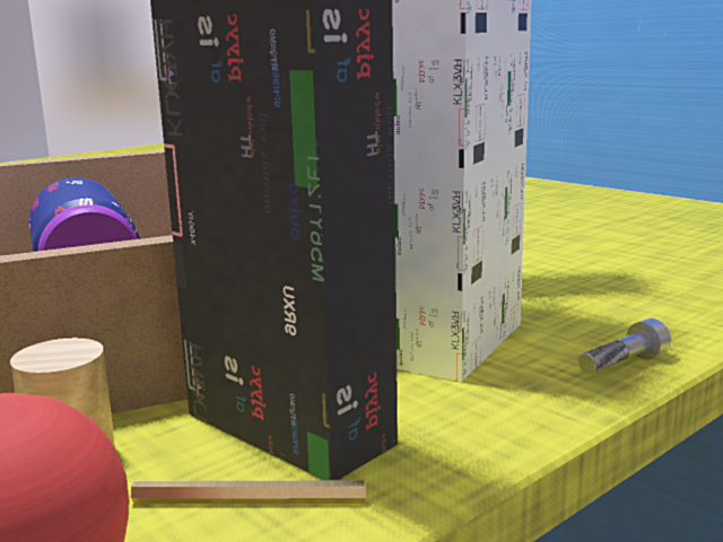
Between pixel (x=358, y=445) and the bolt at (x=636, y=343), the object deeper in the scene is the bolt at (x=636, y=343).
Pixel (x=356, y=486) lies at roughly 280 mm from the camera.
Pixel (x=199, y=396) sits 340 mm from the camera.
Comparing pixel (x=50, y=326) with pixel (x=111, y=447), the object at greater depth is pixel (x=50, y=326).
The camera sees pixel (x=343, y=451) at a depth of 295 mm.
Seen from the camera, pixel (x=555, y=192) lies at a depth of 803 mm.
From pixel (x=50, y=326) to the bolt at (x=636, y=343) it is 268 mm.
